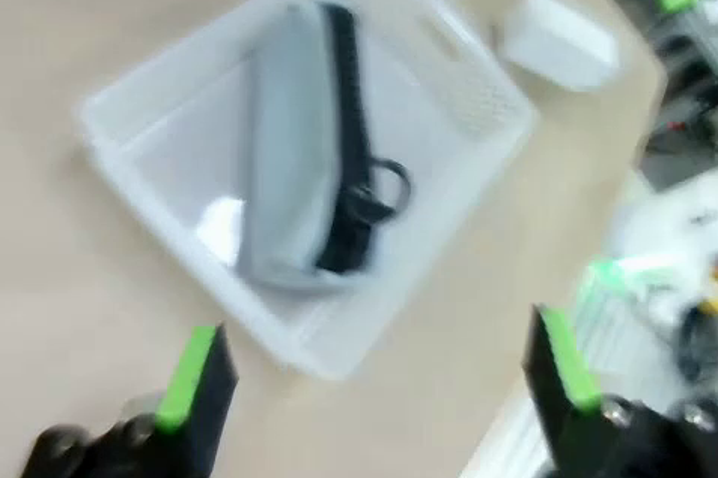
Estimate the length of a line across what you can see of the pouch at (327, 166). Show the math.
Actual size ≈ 20.7 cm
Edge pixels: (321, 290), (335, 3)
Size in pixels = √((335 − 321)² + (290 − 3)²) = 287 px
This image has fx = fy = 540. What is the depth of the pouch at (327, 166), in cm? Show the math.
Distance from the camera = focal length × actual size ÷ size in pixels = 540 × 20.7 ÷ 287 = 38.9 cm
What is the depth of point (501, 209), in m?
0.52
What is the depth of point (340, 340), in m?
0.35
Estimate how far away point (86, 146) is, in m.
0.34
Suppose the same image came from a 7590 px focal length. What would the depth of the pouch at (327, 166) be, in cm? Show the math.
Distance from the camera = focal length × actual size ÷ size in pixels = 7590 × 20.7 ÷ 287 = 547.4 cm
